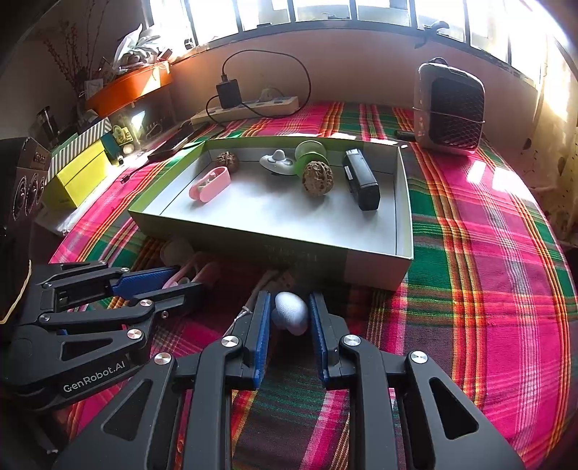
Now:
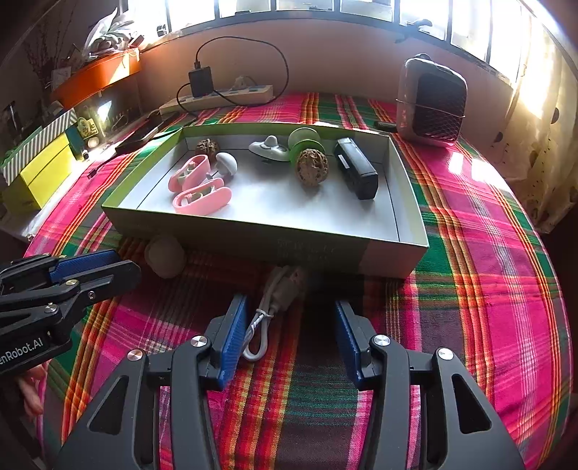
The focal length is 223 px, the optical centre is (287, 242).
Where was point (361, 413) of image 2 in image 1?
[324, 417]
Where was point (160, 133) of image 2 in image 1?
[190, 143]
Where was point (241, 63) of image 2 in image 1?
[267, 75]
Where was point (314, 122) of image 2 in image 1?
[332, 133]
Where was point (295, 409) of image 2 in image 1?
[263, 401]
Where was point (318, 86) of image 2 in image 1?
[343, 96]
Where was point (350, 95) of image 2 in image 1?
[375, 104]
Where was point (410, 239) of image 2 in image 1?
[401, 251]
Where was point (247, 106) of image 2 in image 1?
[272, 117]
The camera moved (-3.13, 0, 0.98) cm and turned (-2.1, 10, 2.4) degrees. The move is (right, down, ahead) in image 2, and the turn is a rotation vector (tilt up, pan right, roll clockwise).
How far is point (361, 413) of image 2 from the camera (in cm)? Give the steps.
In image 1: (324, 417)
Lens distortion: too large to triangulate
Depth by eye ~ 8.6 cm
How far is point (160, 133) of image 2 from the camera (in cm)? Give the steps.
In image 1: (190, 143)
Lens distortion: too large to triangulate
Depth by eye ~ 31.6 cm
